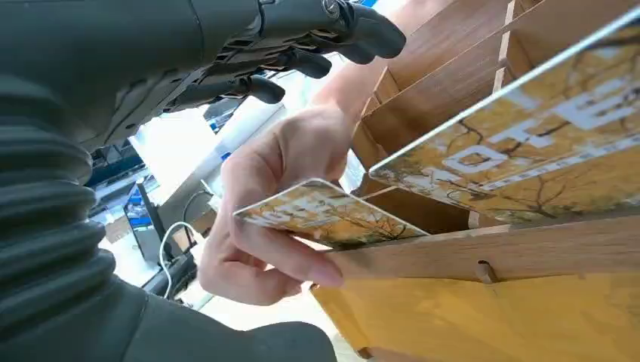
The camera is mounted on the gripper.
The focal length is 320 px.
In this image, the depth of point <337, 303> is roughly 15 cm.
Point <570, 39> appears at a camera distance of 13 cm.
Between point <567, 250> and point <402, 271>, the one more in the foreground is point <567, 250>.
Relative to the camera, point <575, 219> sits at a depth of 7 cm.
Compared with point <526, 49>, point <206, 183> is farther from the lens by 88 cm.
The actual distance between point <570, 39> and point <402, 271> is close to 11 cm.
